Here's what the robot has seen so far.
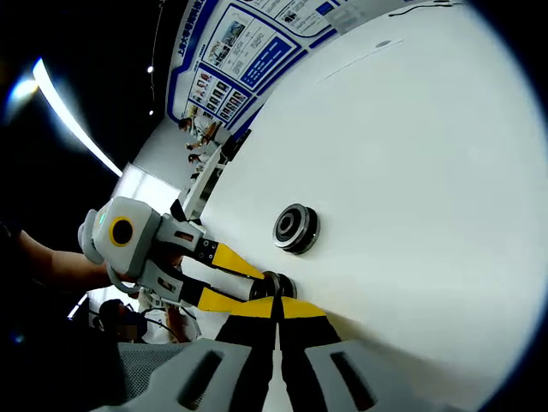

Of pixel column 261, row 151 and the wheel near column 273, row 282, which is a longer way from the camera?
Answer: pixel column 261, row 151
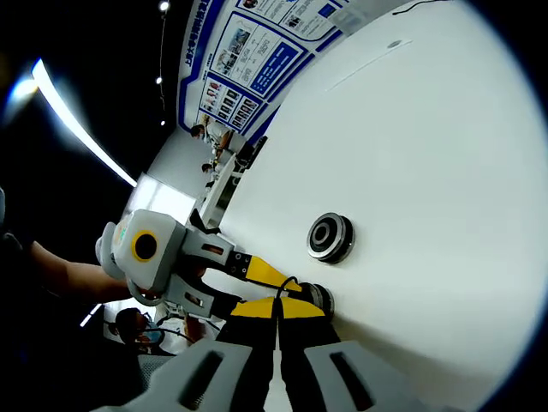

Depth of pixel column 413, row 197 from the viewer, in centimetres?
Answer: ~10.4 cm
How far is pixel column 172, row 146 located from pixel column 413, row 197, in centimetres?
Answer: ~497.5 cm
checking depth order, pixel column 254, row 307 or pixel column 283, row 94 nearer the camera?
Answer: pixel column 254, row 307
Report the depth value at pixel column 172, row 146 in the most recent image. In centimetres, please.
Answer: ~388.0 cm
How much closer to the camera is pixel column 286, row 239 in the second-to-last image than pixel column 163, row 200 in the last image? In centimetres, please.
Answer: 360.7 cm
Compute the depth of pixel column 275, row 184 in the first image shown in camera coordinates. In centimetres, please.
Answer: ~25.6 cm
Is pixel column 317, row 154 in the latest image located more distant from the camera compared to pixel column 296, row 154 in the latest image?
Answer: no
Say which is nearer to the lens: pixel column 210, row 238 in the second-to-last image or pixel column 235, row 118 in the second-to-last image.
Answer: pixel column 210, row 238 in the second-to-last image
